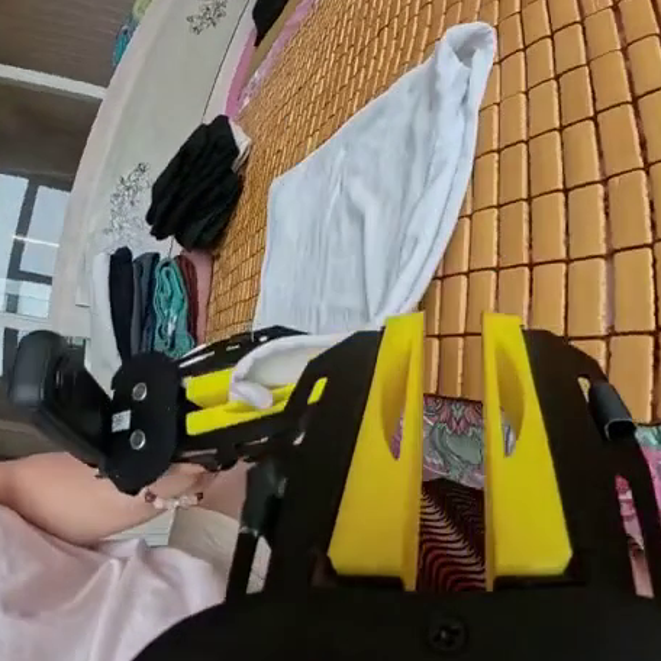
### Estimate the camera's range to the spot at 529,635. [centimeters] Use a full sentence.
Seen from the camera, the spot at 529,635 lies at a depth of 4.0 cm.

### Compute the depth of the spot at 279,615 in camera coordinates. [centimeters] Use a full sentence.
Relative to the camera, the spot at 279,615 sits at a depth of 5.1 cm.

### How far apart are the spot at 335,650 and the spot at 461,657 in real space, point to point in centimeters? Reply in plain English.
Straight-line distance, the spot at 335,650 to the spot at 461,657: 1.7 cm.

### Could you tell me how far apart the spot at 279,615 and the spot at 423,644 really are in centimeters? Use a full sentence.
Measured point to point, the spot at 279,615 and the spot at 423,644 are 2.1 cm apart.

### What's the camera depth reading for the spot at 335,650 in centimeters? Use a full sentence.
From the viewpoint of this photo, the spot at 335,650 is 4.5 cm away.

### what is distance of the spot at 461,657 to the camera
[centimeters] Use a full sentence.
Looking through the camera, the spot at 461,657 is about 4.1 cm away.

### what depth is the spot at 423,644 at
[centimeters] Use a full sentence.
The distance between the lens and the spot at 423,644 is 4.3 cm.

